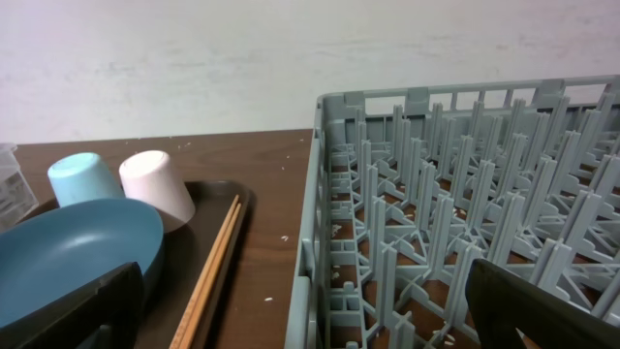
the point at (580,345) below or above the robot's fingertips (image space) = below
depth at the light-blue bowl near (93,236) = 360 millimetres
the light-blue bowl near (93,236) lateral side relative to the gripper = left
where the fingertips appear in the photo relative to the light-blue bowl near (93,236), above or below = below
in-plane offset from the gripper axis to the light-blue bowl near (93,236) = left by 248 millimetres, down by 144 millimetres
